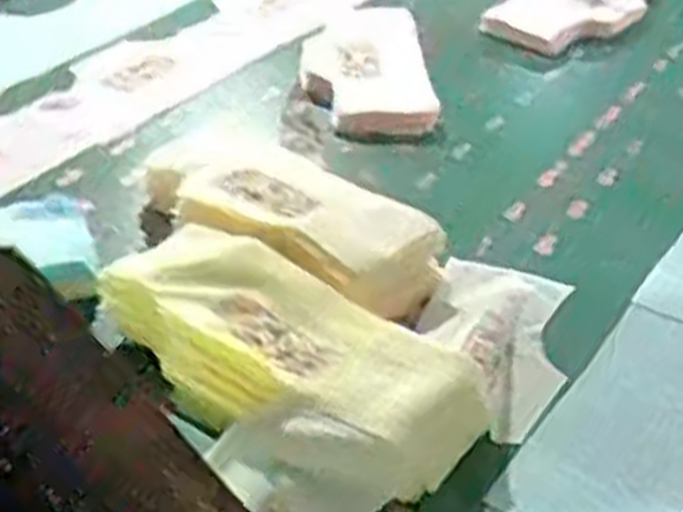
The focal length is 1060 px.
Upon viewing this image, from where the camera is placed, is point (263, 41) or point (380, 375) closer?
point (380, 375)

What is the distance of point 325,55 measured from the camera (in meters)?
1.30

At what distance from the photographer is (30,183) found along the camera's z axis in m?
1.09

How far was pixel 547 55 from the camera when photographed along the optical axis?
54.43 inches

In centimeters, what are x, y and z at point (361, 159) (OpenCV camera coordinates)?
(2.2, -10.2, 113.2)

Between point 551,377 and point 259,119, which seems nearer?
point 551,377

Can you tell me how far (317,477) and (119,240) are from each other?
41.3 centimetres

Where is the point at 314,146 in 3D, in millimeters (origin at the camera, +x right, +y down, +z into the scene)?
(-29, -119, 1158)

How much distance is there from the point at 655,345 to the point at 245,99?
1.830 feet

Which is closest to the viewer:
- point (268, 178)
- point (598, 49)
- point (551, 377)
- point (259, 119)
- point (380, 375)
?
point (380, 375)

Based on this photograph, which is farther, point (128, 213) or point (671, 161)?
point (671, 161)

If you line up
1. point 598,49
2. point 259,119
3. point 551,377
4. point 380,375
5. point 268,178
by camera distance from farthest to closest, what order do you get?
point 598,49, point 259,119, point 268,178, point 551,377, point 380,375

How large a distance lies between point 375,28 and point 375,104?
15.1 centimetres

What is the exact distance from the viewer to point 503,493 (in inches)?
28.96

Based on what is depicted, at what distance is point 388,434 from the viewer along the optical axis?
2.342 ft

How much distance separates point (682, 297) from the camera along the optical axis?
3.007ft

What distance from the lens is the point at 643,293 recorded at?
0.92 m

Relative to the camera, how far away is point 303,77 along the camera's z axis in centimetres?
127.6

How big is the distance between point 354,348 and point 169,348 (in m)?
0.13

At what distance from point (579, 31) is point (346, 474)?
34.20 inches

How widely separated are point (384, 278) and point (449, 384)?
164 mm

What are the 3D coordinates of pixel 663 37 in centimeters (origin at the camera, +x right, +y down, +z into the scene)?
(42.2, -28.7, 138.1)

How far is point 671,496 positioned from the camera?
2.529 ft
